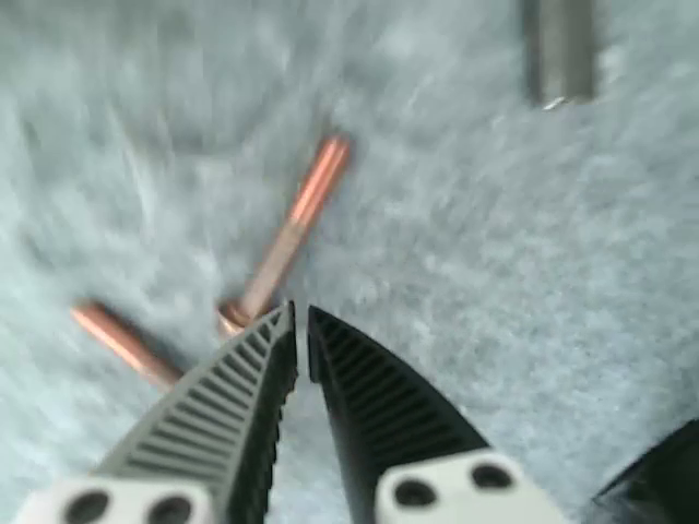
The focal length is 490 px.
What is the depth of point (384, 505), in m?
0.07
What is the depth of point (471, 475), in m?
0.07
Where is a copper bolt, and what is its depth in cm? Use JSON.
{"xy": [236, 313], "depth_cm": 16.6}
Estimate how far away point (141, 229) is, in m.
0.16
